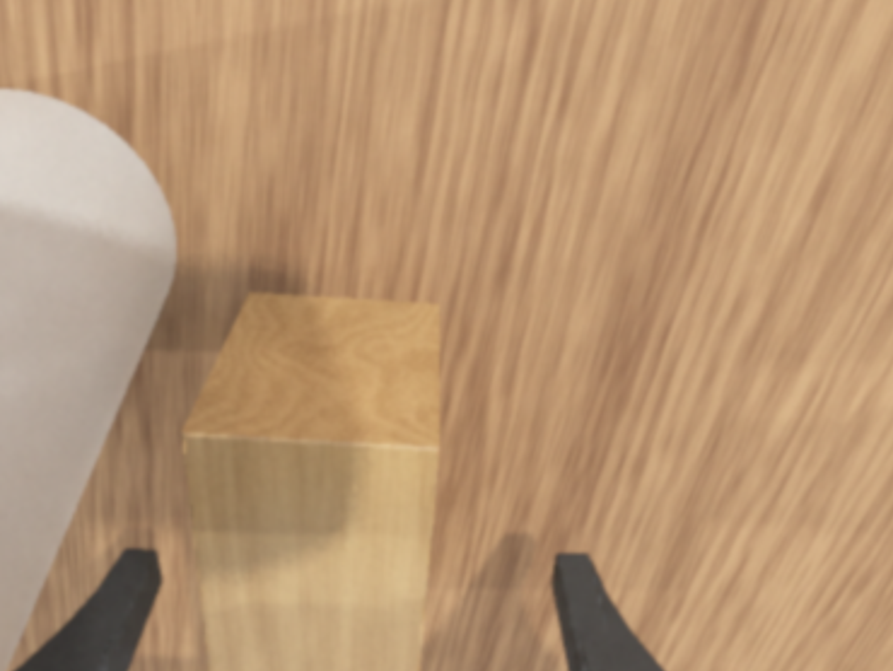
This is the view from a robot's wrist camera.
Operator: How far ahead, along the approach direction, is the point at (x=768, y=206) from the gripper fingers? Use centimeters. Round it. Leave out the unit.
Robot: 2
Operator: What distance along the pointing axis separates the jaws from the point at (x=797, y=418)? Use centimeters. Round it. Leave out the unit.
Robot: 2
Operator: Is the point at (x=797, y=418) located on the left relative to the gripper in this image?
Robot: no
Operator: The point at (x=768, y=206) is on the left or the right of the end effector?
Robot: right
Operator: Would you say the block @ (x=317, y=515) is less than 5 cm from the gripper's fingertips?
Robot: yes
